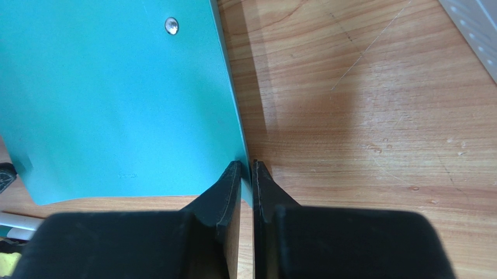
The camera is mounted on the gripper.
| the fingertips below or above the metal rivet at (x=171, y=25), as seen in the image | below |
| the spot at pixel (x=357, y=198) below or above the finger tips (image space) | below |
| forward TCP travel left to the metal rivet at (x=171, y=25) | 5.5 cm |
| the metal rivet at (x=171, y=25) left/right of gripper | left |
